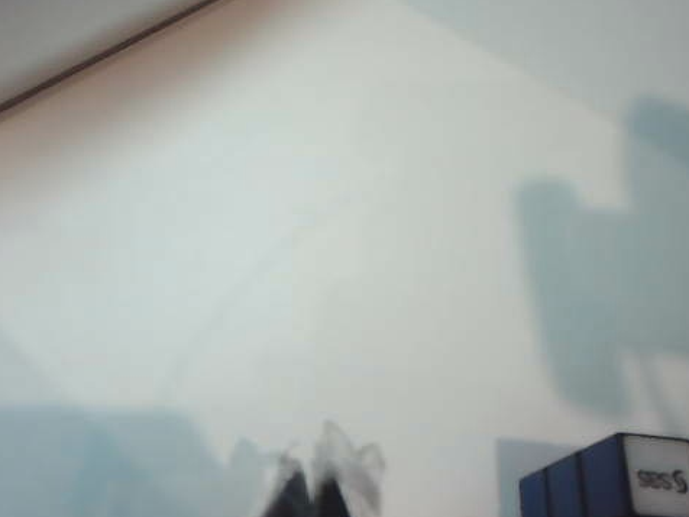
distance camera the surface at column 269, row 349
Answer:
Roughly 201 millimeters from the viewpoint.
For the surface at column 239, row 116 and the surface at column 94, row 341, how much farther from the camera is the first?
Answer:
Approximately 46 millimeters.
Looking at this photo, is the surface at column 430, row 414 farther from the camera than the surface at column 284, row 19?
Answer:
No
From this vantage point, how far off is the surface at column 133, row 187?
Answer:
The camera is 219 millimeters from the surface at column 133, row 187.
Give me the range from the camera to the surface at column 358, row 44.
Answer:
Maybe 267 millimeters.
